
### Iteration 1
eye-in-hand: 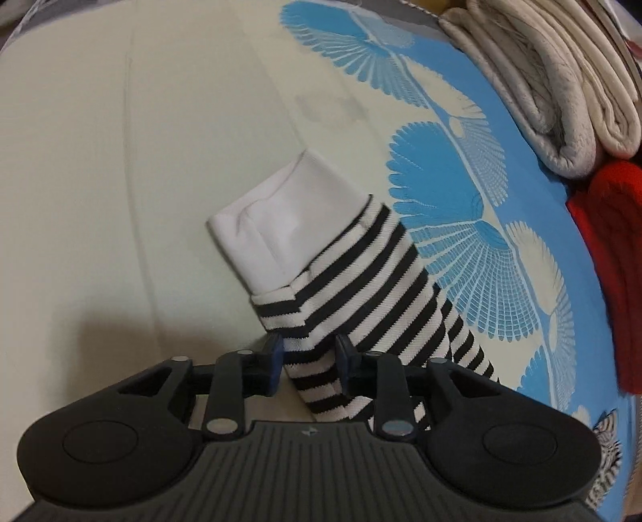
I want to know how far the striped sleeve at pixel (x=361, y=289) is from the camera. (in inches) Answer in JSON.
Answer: {"answer_in": 7.3}
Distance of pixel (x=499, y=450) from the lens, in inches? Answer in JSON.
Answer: {"answer_in": 1.8}
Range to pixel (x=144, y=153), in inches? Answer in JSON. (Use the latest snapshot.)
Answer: {"answer_in": 7.2}

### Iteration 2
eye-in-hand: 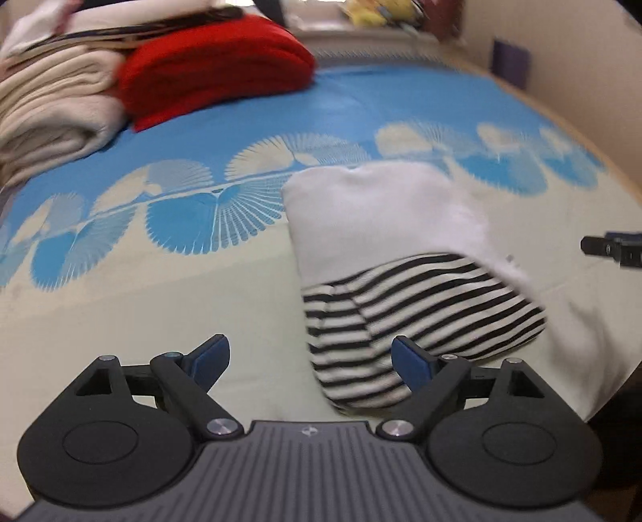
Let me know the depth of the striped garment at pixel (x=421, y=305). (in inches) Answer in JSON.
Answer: {"answer_in": 10.1}
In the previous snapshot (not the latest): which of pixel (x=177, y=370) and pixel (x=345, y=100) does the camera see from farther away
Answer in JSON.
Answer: {"answer": "pixel (x=345, y=100)"}
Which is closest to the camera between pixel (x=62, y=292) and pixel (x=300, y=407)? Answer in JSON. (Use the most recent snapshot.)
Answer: {"answer": "pixel (x=300, y=407)"}
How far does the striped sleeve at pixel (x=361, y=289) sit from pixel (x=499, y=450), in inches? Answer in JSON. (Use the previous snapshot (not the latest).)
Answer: {"answer_in": 5.6}
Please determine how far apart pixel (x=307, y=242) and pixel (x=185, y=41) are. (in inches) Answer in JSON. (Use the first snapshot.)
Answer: {"answer_in": 10.6}
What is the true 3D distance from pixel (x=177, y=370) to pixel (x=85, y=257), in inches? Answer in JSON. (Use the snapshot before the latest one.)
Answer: {"answer_in": 4.8}
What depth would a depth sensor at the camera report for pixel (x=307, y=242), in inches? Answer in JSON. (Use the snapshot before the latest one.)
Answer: {"answer_in": 7.9}
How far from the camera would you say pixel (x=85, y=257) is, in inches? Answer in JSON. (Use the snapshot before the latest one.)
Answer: {"answer_in": 5.8}
